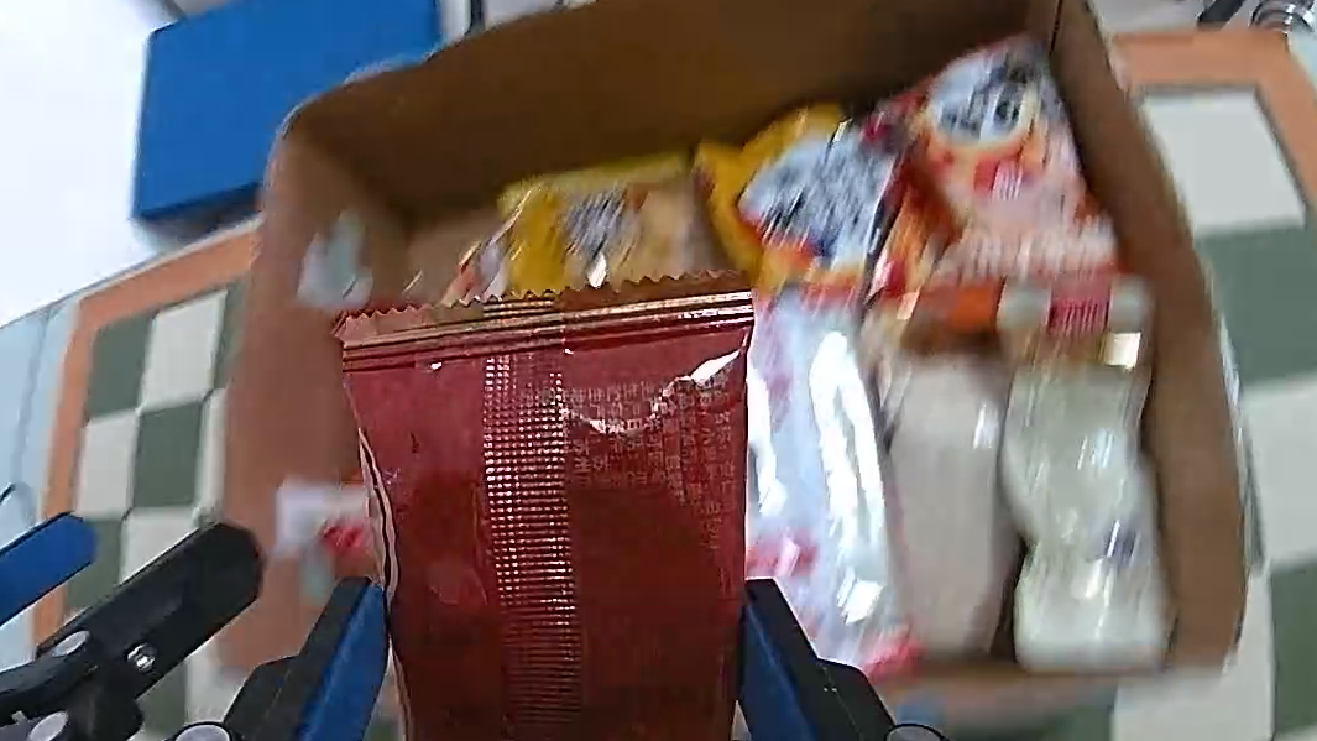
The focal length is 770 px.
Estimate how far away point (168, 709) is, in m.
0.391
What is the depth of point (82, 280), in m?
0.787
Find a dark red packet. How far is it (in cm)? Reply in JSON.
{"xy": [549, 447], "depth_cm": 10.7}
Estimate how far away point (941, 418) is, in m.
0.221
